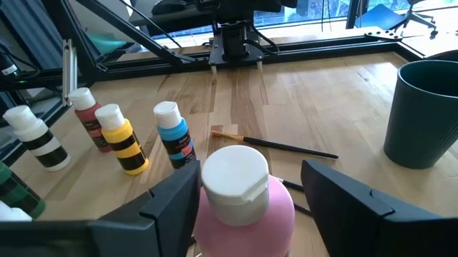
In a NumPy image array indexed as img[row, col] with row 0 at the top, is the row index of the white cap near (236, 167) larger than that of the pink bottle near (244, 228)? no
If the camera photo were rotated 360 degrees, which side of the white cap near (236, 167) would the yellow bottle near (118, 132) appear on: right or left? left
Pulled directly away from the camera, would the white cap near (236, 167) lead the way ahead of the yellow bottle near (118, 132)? no
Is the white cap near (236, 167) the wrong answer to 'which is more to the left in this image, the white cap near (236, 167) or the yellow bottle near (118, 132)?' yes
